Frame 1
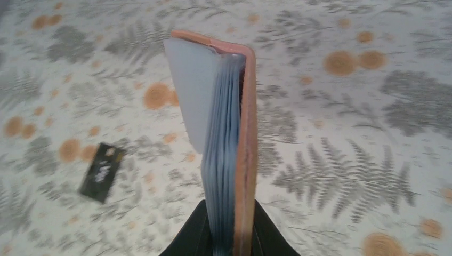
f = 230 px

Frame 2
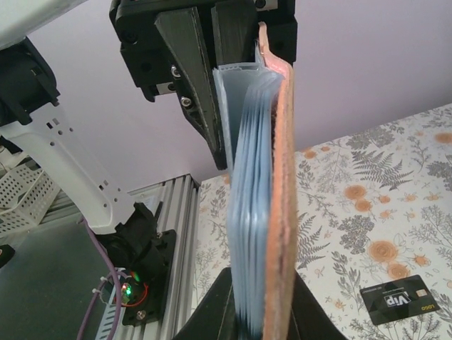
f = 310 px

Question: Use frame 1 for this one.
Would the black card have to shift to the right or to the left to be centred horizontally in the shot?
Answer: right

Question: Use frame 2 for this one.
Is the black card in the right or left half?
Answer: right

